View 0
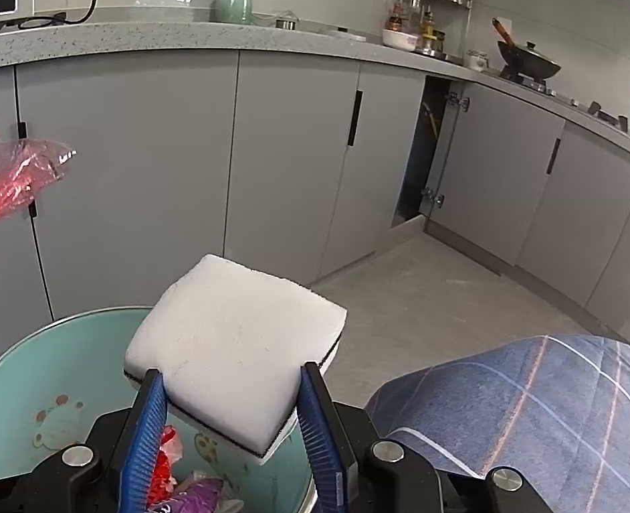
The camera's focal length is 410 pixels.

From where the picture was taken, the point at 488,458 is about 0.212 m away.
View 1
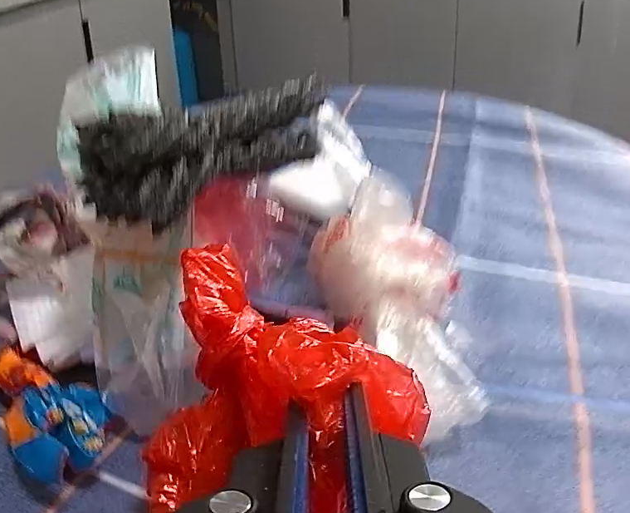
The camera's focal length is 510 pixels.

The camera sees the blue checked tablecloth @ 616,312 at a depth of 0.238 m.
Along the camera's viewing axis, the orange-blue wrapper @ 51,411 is 0.150 m out.
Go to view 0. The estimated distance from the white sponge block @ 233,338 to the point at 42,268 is 0.602 m.
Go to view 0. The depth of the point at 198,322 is 0.126 m.
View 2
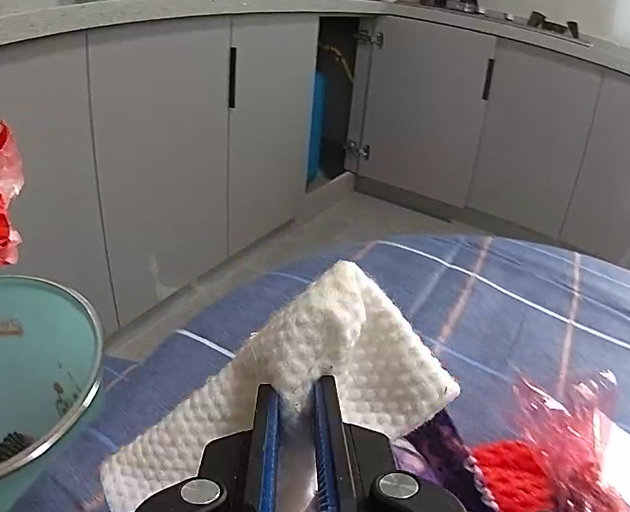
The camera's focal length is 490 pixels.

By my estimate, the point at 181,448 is 0.126 m from the camera.
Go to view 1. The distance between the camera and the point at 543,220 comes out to 0.319 m.
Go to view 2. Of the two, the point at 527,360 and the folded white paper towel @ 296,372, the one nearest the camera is the folded white paper towel @ 296,372.
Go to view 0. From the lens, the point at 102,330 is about 0.280 m away.
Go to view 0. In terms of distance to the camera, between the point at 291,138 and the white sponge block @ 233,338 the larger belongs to the point at 291,138.
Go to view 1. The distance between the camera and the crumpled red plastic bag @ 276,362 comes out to 0.118 m.
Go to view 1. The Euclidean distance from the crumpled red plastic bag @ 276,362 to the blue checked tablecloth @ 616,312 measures 0.207 m.
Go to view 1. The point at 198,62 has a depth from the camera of 1.923 m.
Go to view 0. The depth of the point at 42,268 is 0.563 m.
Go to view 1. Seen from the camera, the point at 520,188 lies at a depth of 0.356 m.
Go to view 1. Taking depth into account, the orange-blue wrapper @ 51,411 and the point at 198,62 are 1.995 m apart.
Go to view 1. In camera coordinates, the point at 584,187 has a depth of 0.355 m.
